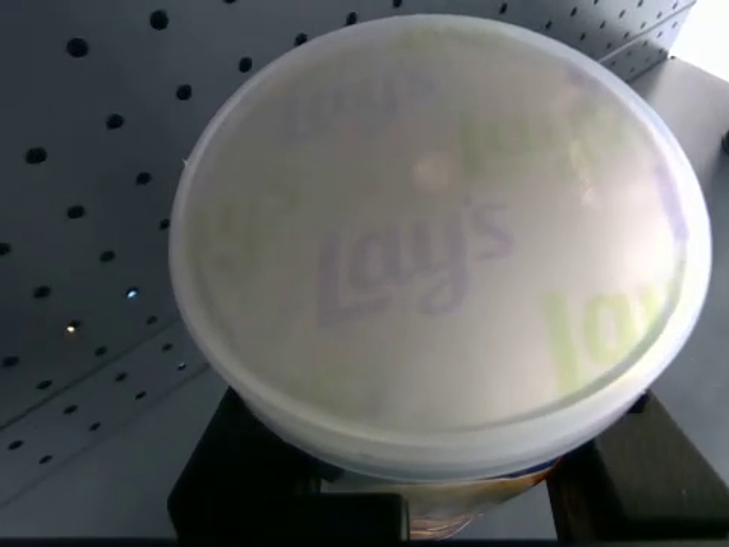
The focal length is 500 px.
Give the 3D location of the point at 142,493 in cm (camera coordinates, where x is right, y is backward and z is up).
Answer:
(-11.1, -24.7, -11.0)

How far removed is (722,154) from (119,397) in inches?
18.44

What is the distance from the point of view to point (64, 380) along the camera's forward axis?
0.236 metres

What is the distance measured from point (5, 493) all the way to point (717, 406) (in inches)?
14.64

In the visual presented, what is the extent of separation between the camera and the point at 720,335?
0.938ft

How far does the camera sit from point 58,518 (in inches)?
9.51

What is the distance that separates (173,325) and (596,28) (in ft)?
1.191

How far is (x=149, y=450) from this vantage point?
26.1cm

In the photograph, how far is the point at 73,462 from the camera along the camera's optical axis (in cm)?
25.6

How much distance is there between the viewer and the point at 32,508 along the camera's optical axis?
245mm

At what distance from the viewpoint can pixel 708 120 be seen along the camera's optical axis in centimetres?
41.2

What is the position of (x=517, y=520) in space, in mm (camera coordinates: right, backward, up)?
(73, -228, -118)

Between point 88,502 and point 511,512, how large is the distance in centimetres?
20.8

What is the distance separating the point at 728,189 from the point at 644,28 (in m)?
0.160

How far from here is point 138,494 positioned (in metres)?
0.246

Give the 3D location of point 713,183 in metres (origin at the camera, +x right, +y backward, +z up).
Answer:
(0.270, -0.367, 0.070)

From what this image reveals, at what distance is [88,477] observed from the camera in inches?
9.93
